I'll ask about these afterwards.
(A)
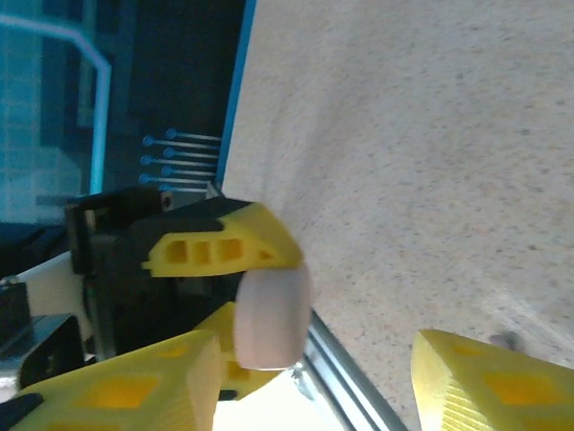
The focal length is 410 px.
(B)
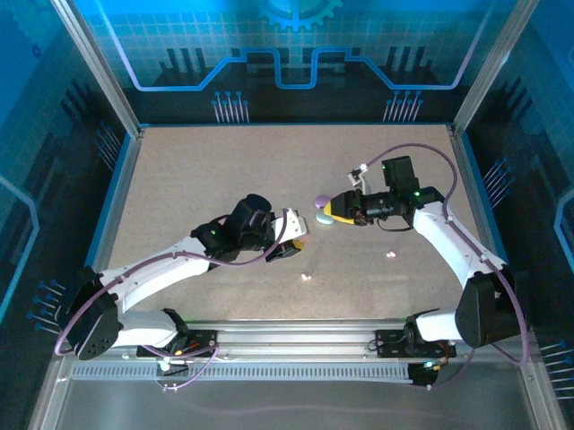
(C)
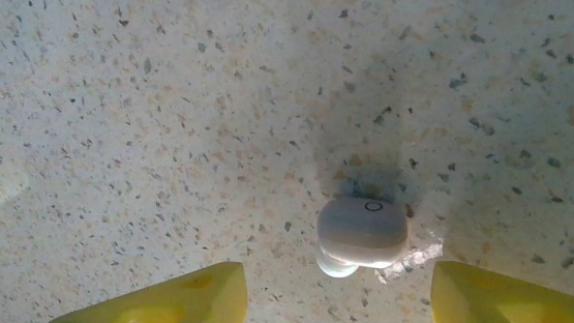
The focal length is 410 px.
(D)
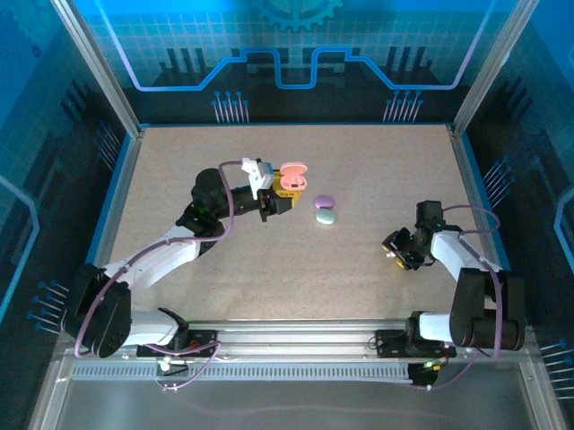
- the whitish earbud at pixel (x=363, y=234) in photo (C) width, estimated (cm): 2
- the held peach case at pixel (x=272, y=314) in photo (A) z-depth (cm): 16
